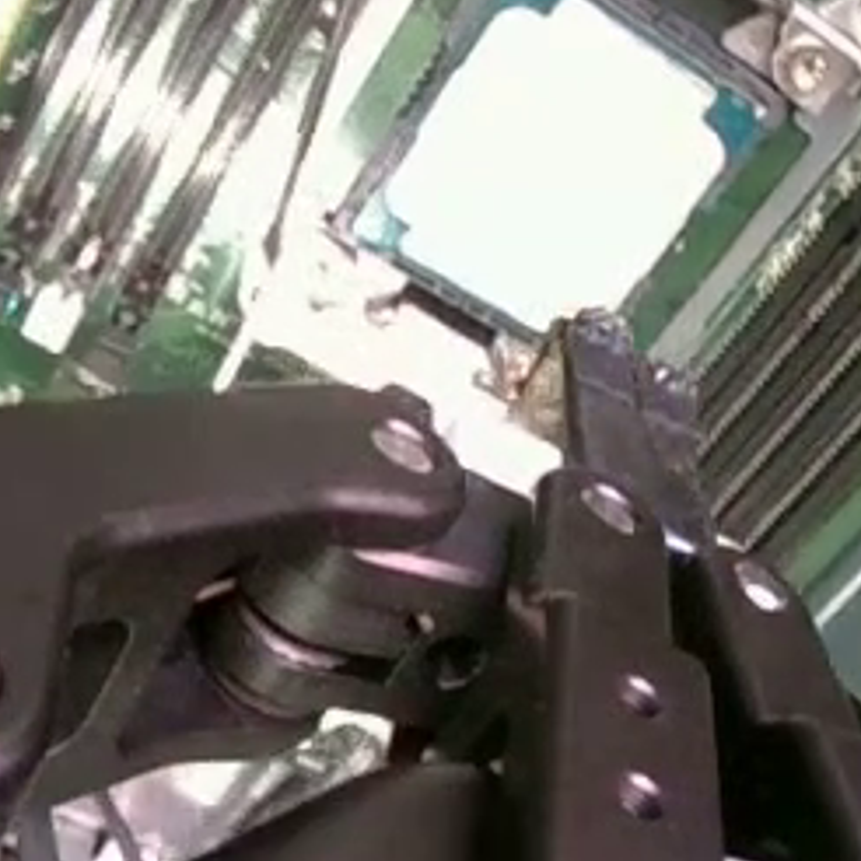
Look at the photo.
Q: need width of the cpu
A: 44mm.
